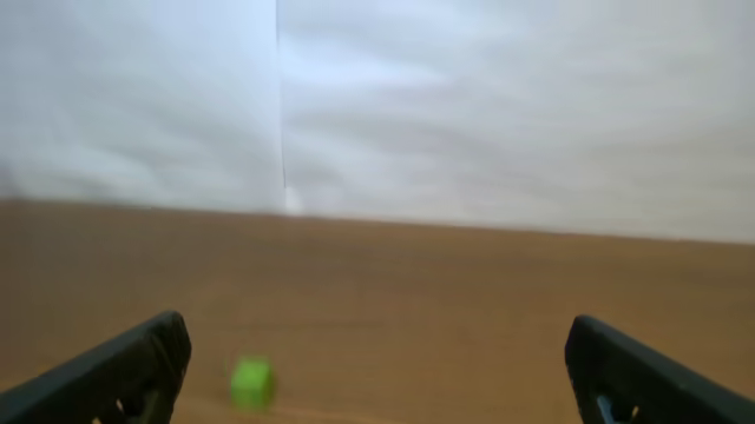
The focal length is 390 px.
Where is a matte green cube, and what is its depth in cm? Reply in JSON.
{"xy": [253, 372], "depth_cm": 32.0}
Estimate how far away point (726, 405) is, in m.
0.062
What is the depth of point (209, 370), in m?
0.352
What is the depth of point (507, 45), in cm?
55.5
